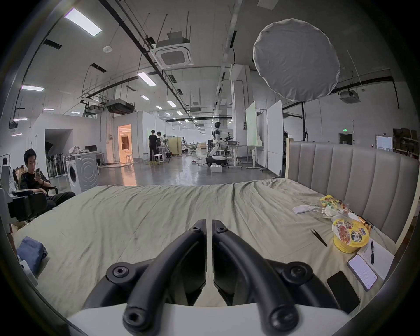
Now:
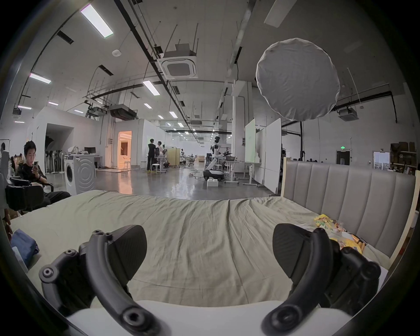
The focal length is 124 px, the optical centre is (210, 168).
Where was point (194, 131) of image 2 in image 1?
[194, 118]
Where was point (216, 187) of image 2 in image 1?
[219, 173]
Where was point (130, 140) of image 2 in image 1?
[130, 133]
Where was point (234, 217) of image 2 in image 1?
[239, 199]
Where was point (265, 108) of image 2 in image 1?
[265, 91]
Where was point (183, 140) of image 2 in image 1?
[183, 128]
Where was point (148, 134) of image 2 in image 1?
[147, 125]
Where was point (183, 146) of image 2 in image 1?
[184, 134]
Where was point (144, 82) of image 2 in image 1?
[139, 74]
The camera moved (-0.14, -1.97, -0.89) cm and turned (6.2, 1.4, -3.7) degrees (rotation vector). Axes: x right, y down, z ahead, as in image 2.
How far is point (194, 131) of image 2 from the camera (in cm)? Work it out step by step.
In image 1: (194, 118)
Lens distortion: small
Corrected for the turn = (194, 118) rotated by (-6.2, -1.4, 3.7) degrees = (194, 132)
Shift in y = 132 − 131 = 1 px, too small to triangulate
Depth ≈ 772.4 cm
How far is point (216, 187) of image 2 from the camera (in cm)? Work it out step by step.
In image 1: (219, 173)
Lens distortion: small
Corrected for the turn = (219, 173) rotated by (-6.2, -1.4, 3.7) degrees = (215, 187)
Shift in x = 215 − 216 = -1 px, too small to triangulate
Depth ≈ 345.4 cm
